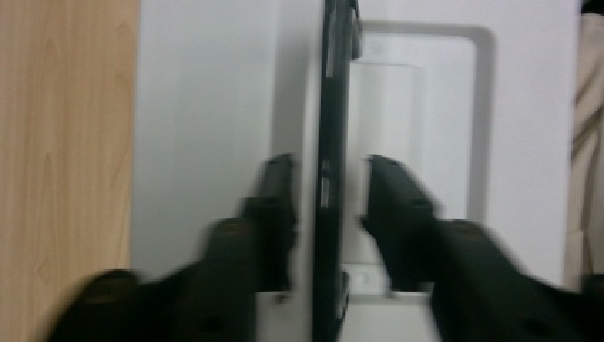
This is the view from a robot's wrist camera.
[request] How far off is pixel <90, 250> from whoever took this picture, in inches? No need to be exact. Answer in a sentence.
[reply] The z-distance from the camera to pixel <90, 250> is 11 inches.
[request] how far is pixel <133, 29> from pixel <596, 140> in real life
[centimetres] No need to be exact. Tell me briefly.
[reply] Straight-line distance, pixel <596, 140> to pixel <133, 29>: 43 centimetres.
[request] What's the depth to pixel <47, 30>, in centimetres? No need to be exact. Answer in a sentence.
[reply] Pixel <47, 30> has a depth from the camera of 27 centimetres.
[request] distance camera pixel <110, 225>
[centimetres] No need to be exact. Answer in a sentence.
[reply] The distance from the camera to pixel <110, 225> is 27 centimetres.
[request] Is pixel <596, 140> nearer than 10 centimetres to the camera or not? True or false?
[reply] False
